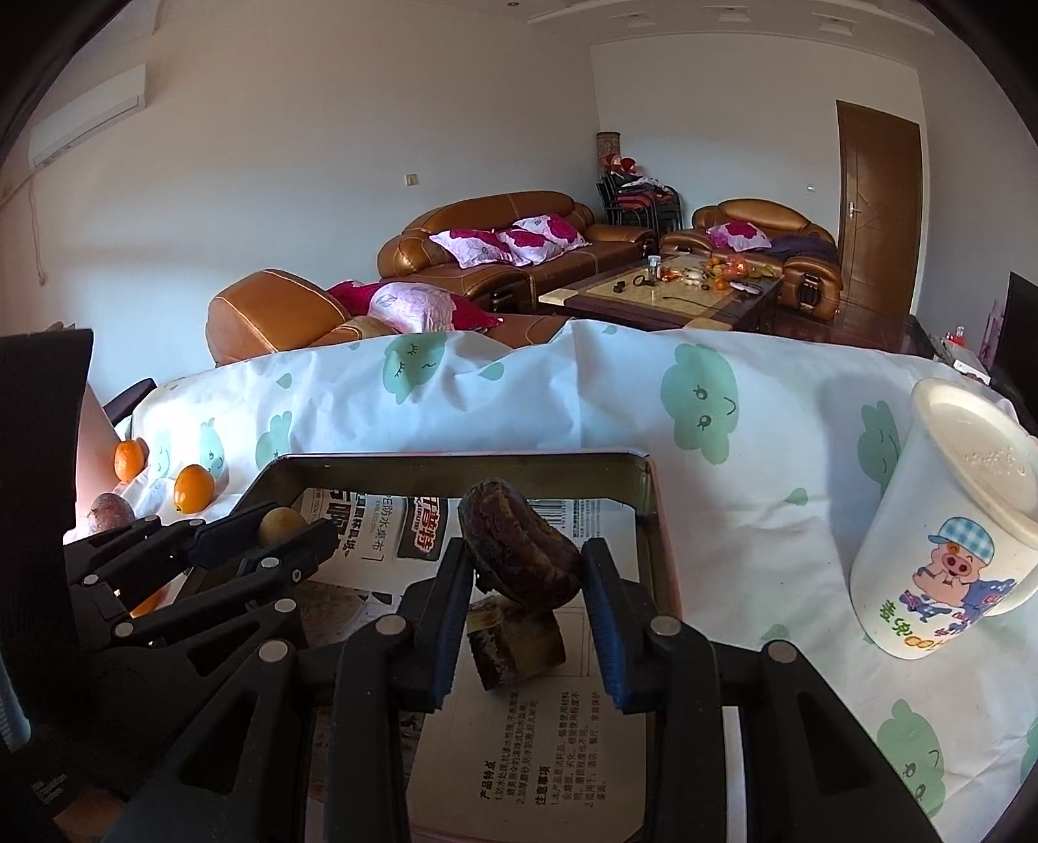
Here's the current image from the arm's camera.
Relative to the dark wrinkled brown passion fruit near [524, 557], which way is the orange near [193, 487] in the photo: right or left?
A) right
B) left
B

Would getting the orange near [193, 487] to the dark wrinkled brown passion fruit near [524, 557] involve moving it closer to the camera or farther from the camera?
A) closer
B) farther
A

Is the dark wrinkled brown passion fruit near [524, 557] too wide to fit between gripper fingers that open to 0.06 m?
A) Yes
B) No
B

